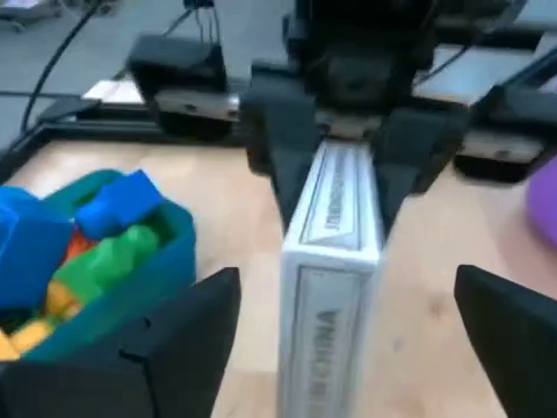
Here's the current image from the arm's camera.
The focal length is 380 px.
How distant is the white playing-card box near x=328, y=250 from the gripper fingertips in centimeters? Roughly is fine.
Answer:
4 centimeters
